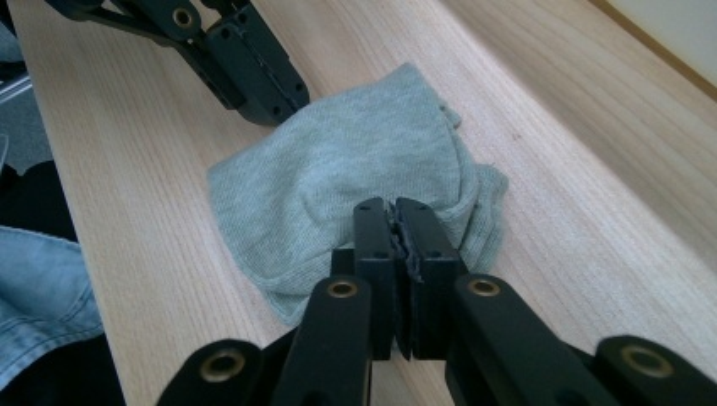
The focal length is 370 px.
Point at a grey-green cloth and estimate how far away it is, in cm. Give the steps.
Position in the image: (369, 144)
Opposite edges: (234, 255), (470, 157)
Size in pixels = sqrt((470 - 234)^2 + (255 - 157)^2) = 256 px
Real size: about 7.2 cm
Depth = focal length * real size / size in pixels = 370 * 7.2 / 256 = 10.4 cm
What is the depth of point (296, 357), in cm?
4.9
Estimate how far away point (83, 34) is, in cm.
17.6
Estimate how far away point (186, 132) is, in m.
0.149
